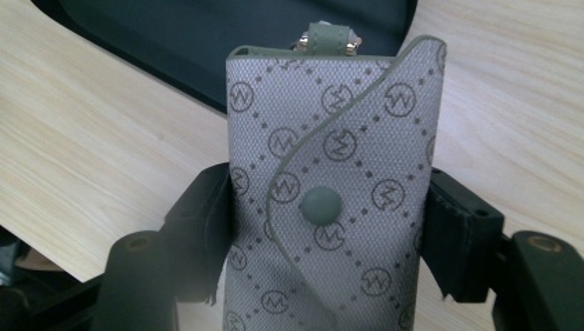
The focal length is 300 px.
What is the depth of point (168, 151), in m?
0.23
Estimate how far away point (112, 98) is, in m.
0.24
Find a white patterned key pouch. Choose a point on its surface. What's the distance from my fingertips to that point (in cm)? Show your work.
Where the fingertips would meet: at (315, 182), depth ≈ 11.2 cm
White patterned key pouch: at (334, 115), depth ≈ 7.4 cm
Ahead = object depth − fingertip depth = 7.4 − 11.2 = -3.8 cm
Right of the fingertips ≈ 0.2 cm
Down from the fingertips ≈ -1.9 cm
Distance = √(ahead² + right² + down²) = √((-3.8)² + 0.2² + (-1.9)²) = 4.3 cm
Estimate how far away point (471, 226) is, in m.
0.07
